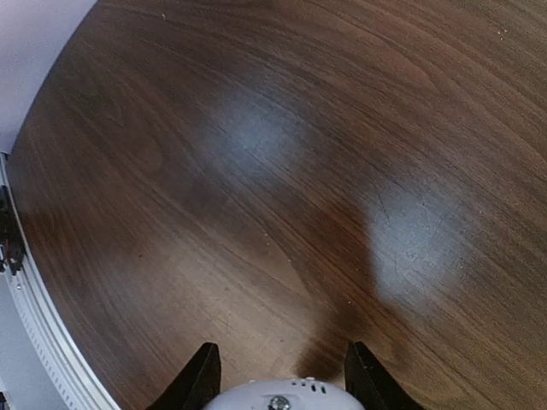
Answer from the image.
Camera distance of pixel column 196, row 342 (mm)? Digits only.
228

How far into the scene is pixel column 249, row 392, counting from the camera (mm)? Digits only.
65

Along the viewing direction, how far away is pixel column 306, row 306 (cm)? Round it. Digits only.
20

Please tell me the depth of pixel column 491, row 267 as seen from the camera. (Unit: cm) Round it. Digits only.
16

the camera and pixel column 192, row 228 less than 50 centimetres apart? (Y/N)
Y.

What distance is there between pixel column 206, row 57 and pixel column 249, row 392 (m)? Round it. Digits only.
0.29

